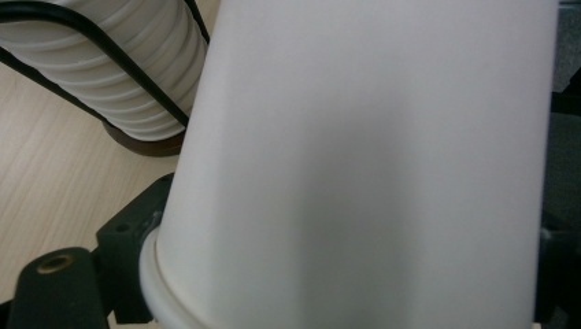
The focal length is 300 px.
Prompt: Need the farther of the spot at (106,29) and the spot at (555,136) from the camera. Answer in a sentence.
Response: Of the spot at (106,29) and the spot at (555,136), the camera is farther from the spot at (555,136).

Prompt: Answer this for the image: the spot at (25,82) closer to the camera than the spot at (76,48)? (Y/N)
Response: N

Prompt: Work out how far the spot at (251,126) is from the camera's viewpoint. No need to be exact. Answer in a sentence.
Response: The range from the camera to the spot at (251,126) is 63 mm.

